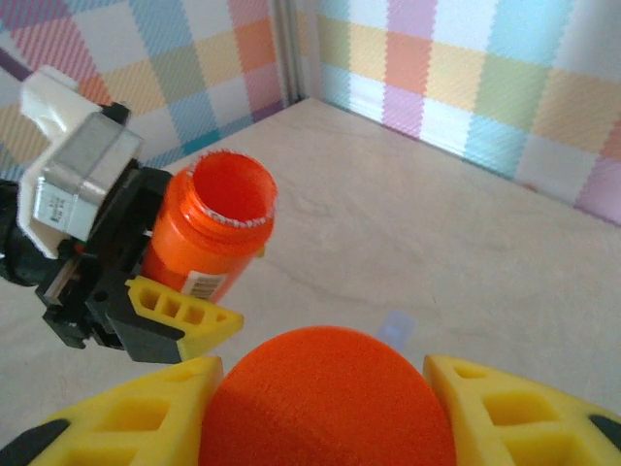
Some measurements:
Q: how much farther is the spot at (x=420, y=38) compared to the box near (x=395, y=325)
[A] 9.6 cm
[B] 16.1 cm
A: [B]
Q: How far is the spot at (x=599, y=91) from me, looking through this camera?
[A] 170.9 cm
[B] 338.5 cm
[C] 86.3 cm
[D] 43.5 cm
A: [D]
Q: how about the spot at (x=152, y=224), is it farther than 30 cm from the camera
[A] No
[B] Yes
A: [A]
